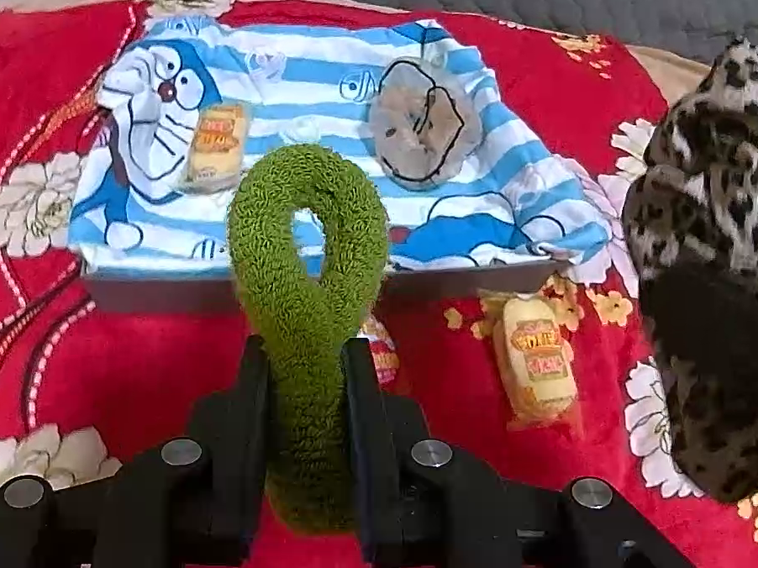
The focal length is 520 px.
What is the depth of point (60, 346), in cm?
27.4
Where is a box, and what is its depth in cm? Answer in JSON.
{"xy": [170, 294], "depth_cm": 29.1}
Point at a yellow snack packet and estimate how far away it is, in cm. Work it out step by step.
Pixel: (218, 144)
Edges: (191, 142), (244, 156)
Size in pixels = √((244 - 191)² + (156 - 142)²) = 55 px
Actual size ≈ 4.0 cm
Depth = focal length × actual size / size in pixels = 520 × 4.0 / 55 = 37.8 cm
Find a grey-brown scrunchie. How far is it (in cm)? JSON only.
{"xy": [422, 130], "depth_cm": 38.5}
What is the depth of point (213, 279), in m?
0.286
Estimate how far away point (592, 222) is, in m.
0.298
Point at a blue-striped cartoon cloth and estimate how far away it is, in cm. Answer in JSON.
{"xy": [321, 113], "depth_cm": 43.6}
